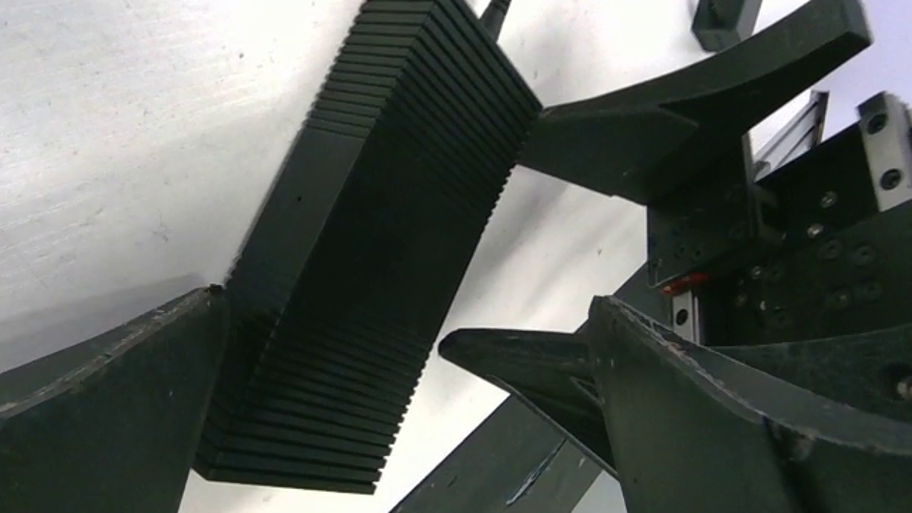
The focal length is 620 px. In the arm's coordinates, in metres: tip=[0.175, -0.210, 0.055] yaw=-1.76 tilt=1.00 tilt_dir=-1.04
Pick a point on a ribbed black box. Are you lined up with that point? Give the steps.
Ribbed black box: pixel (376, 211)
Spot straight below the gripper: (349, 283)
Offset right in the picture ≈ 0.010 m
Offset up in the picture ≈ 0.017 m
Picture right, in the arm's axes = (cos(yaw), sin(yaw)) = (cos(-1.76), sin(-1.76)) = (-0.188, -0.982)
Picture up, in the arm's axes = (-sin(yaw), cos(yaw)) = (0.982, -0.188)
Move = offset right · picture right + offset up · picture up = 0.010 · (-0.188, -0.982) + 0.017 · (0.982, -0.188) = (0.015, -0.013) m
Target = tip + move = (0.175, -0.210) + (0.015, -0.013) = (0.190, -0.223) m
Distance to move = √(0.015² + (-0.013)²) = 0.01985 m
Lined up (within 0.02 m)? 0.01985 < 0.02, so yes
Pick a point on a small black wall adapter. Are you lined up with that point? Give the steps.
Small black wall adapter: pixel (724, 20)
Spot straight below the gripper: (349, 283)
Offset right in the picture ≈ 0.294 m
Offset up in the picture ≈ 0.074 m
Picture right, in the arm's axes = (cos(yaw), sin(yaw)) = (cos(-1.76), sin(-1.76)) = (-0.188, -0.982)
Picture up, in the arm's axes = (-sin(yaw), cos(yaw)) = (0.982, -0.188)
Move = offset right · picture right + offset up · picture up = 0.294 · (-0.188, -0.982) + 0.074 · (0.982, -0.188) = (0.017, -0.303) m
Target = tip + move = (0.175, -0.210) + (0.017, -0.303) = (0.192, -0.513) m
Distance to move = √(0.017² + (-0.303)²) = 0.303 m
Lined up (within 0.02 m)? 0.303 ≥ 0.02, so no
